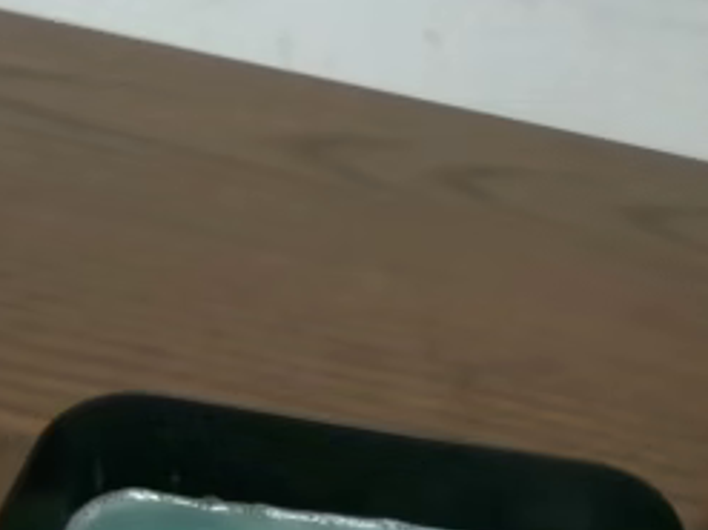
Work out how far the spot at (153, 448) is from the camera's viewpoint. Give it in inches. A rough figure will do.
12

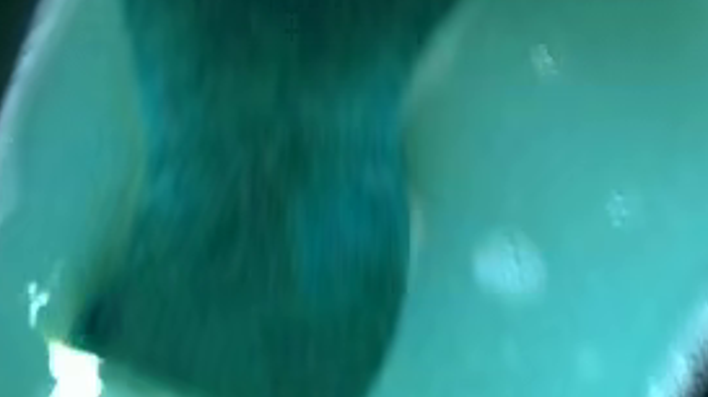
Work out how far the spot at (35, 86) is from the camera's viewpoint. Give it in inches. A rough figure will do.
7

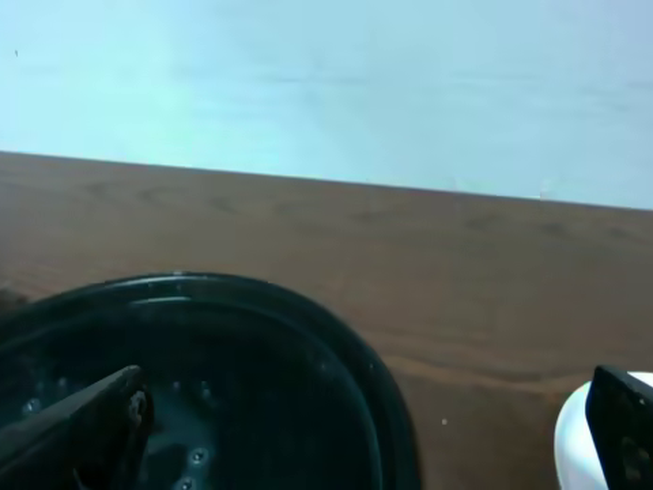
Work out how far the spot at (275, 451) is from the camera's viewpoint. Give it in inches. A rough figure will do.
10

